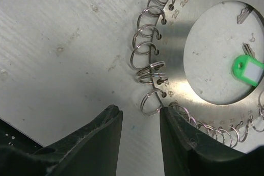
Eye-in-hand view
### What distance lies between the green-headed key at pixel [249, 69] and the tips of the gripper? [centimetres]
11.0 centimetres.

